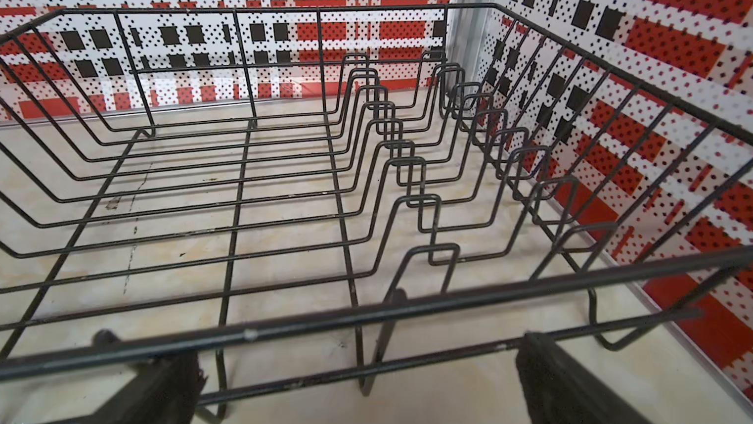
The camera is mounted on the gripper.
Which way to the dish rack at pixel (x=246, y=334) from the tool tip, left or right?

Left, judging by the image.

